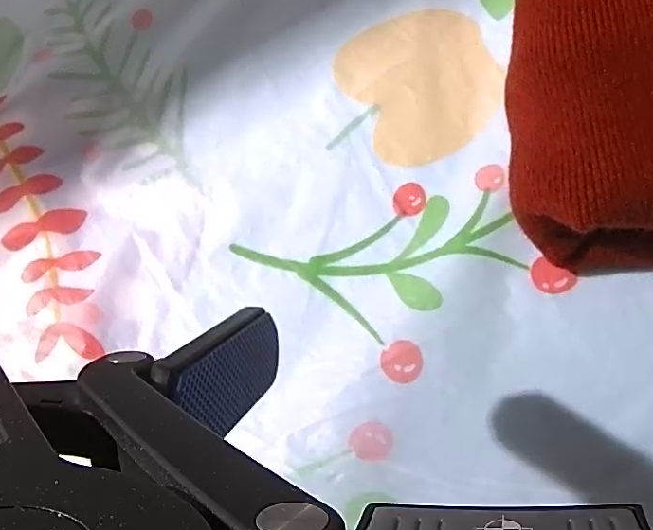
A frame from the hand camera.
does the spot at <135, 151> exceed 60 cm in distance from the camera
Nope.
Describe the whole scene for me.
Part of a black gripper with a dark textured finger pad comes in from the bottom left, above a pale surface printed with green sprigs, red berries, red leaves and a tan shape. A rust-red knitted item runs off the right side of the frame at the top. Light falls unevenly across the surface, and a dark rounded shadow lies at the lower right.
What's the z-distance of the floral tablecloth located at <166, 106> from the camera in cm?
27.6
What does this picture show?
A wrist-camera view of a black gripper over a white cloth or sheet printed with leaves and berries, with a folded dark red ribbed fabric item at the upper right.
